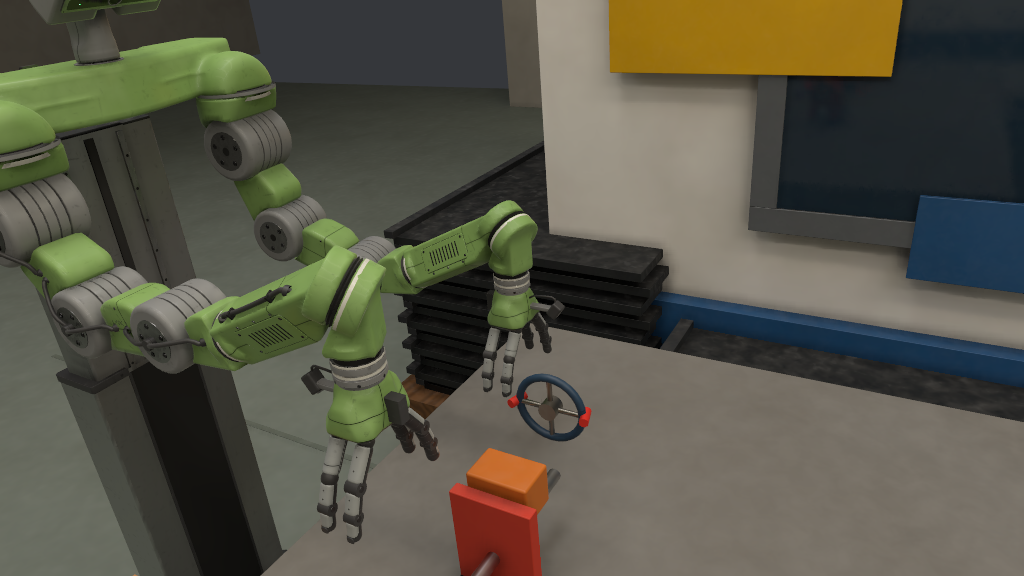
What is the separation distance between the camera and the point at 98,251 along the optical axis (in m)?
1.002

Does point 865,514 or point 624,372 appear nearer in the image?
point 865,514

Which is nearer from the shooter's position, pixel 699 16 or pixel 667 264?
pixel 699 16

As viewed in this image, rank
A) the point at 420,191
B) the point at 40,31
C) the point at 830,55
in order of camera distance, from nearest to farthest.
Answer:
the point at 830,55, the point at 420,191, the point at 40,31

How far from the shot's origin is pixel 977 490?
1.102 m

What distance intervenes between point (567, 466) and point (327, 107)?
8163mm

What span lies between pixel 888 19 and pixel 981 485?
1057 millimetres

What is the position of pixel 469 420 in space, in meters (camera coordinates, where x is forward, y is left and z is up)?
(1.363, 0.080, -0.249)

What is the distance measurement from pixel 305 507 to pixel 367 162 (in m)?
4.309

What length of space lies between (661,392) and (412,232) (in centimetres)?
134.6

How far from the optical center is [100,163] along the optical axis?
1.230 m

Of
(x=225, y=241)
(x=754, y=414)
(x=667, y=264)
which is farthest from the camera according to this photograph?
(x=225, y=241)

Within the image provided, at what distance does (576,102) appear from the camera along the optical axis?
7.097 ft

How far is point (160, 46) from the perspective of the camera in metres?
1.247

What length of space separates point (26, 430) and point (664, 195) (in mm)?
2709

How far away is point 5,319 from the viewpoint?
12.972 feet

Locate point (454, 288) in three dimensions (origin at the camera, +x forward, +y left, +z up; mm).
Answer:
(2489, 197, -2)

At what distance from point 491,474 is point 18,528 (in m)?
2.295

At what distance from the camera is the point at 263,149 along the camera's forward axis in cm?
127.2

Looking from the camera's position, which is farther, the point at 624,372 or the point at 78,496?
the point at 78,496

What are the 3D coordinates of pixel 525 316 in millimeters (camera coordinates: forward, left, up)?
(1188, -22, -47)

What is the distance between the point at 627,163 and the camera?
2164 millimetres

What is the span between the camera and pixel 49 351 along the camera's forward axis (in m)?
3.577
